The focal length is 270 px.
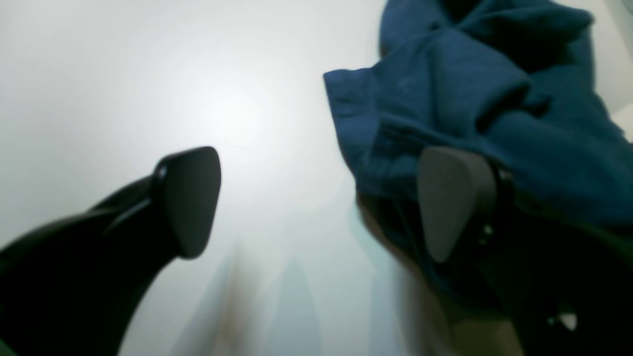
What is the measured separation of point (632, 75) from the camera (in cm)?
27.9

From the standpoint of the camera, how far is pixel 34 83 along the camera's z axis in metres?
0.177

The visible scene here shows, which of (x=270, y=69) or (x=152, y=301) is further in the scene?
(x=270, y=69)

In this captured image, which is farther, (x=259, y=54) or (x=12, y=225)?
(x=259, y=54)

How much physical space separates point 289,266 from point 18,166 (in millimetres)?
177

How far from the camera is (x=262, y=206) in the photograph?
7.25 inches

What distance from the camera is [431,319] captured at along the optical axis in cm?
17.5

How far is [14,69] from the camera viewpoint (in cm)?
17.6

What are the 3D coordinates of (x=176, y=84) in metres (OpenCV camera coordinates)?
(-0.108, -0.071, 0.198)

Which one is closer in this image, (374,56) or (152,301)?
(152,301)

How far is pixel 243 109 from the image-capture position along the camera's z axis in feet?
0.669

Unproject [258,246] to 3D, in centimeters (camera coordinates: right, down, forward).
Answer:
(-4.1, 4.3, 17.5)

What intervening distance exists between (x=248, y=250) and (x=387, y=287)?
0.095m

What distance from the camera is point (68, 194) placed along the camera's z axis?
0.164 metres

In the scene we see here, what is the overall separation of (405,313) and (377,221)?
0.062 meters

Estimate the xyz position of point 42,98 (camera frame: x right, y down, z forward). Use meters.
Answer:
(-0.186, -0.055, 0.175)

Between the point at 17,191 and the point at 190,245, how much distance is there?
0.168m

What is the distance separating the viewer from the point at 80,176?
0.551 feet

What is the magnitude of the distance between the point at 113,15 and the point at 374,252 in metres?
0.263

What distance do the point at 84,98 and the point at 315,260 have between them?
0.193m

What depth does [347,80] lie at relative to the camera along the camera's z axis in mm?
186
